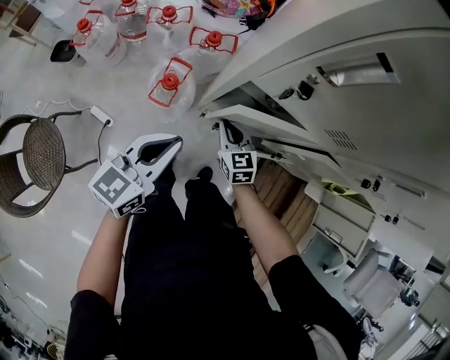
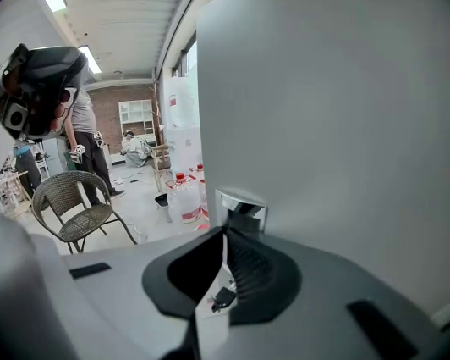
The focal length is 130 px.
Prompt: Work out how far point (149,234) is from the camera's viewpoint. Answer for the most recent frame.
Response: 1.06 meters.

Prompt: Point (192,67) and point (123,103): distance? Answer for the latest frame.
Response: 2.65 meters.

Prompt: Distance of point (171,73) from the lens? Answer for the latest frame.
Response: 2.64 meters.

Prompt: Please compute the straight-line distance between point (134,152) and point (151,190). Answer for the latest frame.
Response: 1.88 meters.

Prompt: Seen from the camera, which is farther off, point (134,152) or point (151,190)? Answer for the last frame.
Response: Point (134,152).

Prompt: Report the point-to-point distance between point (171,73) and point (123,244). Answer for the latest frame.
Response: 3.86 meters.

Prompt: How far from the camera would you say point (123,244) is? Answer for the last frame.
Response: 0.92 meters.

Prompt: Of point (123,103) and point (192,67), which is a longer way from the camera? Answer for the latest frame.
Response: Point (123,103).

